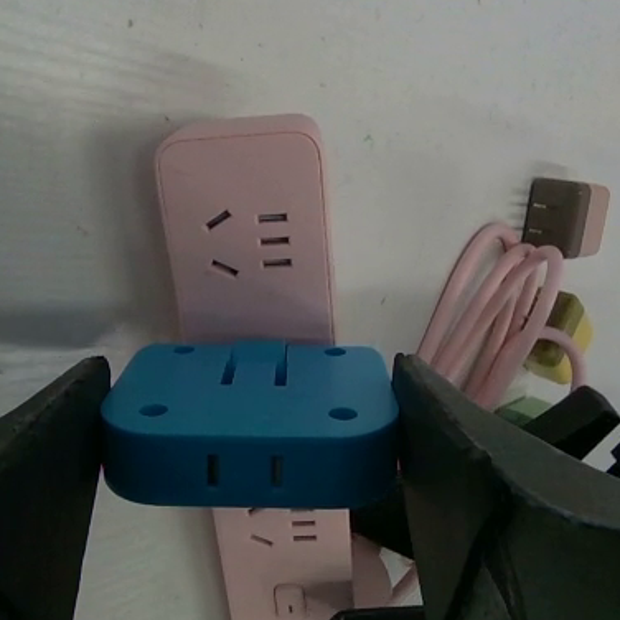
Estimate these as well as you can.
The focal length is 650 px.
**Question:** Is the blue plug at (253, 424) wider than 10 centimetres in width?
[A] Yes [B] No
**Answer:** B

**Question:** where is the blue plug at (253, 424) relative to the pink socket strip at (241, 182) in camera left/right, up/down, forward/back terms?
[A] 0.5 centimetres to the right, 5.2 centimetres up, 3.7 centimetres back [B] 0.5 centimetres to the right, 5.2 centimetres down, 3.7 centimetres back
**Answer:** B

